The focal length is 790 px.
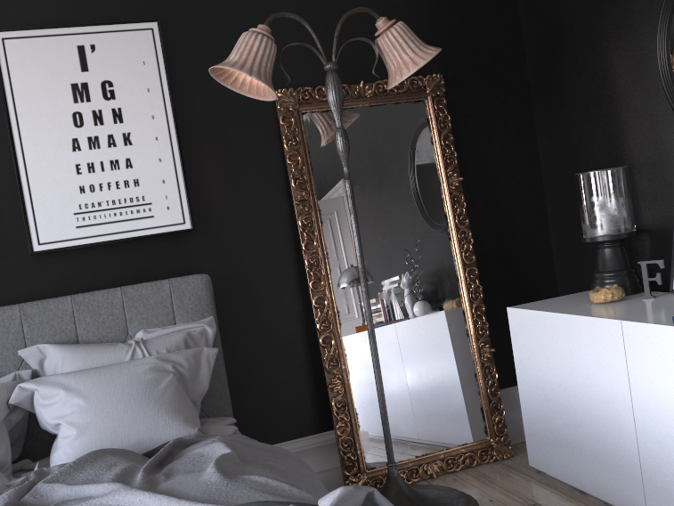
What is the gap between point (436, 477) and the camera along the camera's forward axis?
4.26 meters

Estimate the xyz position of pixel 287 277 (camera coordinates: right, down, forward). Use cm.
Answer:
(-27, 13, 425)

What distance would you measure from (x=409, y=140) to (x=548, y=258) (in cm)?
114

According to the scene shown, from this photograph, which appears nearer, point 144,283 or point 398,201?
point 144,283

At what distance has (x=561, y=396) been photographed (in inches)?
145

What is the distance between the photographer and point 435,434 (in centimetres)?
429

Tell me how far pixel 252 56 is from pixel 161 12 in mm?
918

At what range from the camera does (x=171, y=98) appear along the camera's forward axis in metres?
4.02

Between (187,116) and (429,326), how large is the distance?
1.71 metres

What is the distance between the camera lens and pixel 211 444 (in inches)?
115

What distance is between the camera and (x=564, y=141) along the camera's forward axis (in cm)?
445

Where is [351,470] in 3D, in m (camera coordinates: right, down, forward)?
(0.08, 1.14, 4.13)

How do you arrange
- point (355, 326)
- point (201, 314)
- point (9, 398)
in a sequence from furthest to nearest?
point (355, 326)
point (201, 314)
point (9, 398)

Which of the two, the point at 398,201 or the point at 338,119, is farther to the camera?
the point at 398,201

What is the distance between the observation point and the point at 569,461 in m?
3.70

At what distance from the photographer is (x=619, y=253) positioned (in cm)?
385

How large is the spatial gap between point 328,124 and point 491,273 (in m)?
1.30

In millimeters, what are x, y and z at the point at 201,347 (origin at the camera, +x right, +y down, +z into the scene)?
(-625, 438, 3657)

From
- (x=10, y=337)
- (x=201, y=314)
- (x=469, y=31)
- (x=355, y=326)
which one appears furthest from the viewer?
(x=469, y=31)

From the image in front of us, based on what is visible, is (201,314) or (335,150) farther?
(335,150)

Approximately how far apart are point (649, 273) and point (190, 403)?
2.33 metres

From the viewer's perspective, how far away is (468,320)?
440 centimetres

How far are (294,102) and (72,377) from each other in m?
1.80
